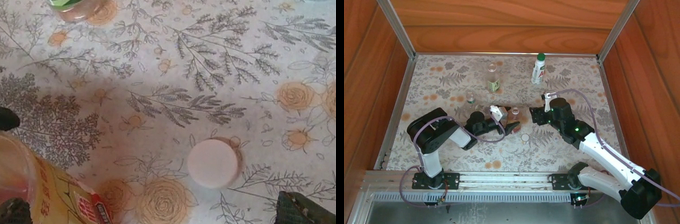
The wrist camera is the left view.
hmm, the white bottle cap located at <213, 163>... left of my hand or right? From what I can see, right.
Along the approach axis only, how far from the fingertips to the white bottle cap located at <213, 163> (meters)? Approx. 0.145 m.
